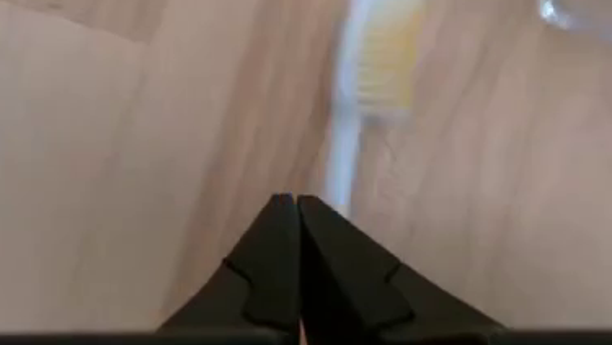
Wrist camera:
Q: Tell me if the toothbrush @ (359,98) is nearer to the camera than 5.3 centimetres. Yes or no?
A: No.
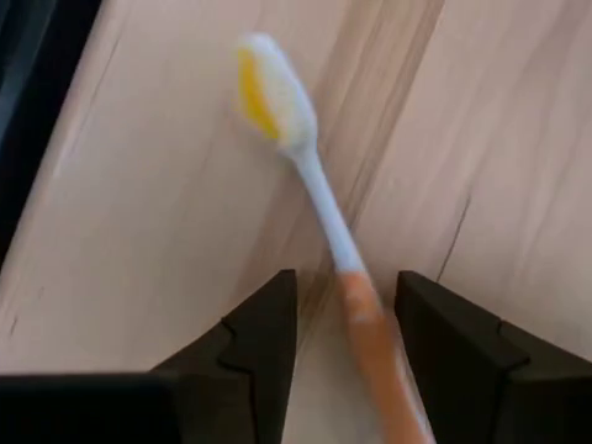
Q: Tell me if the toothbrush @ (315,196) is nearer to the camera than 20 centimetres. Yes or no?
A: Yes.
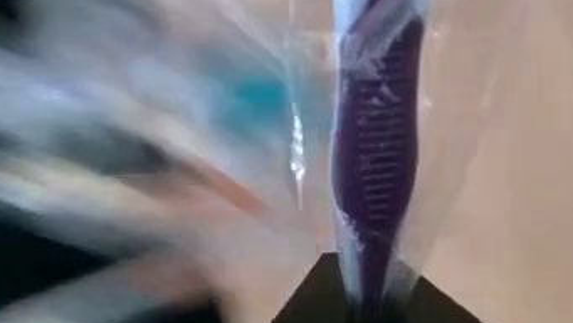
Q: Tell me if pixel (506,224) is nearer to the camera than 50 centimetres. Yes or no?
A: Yes.
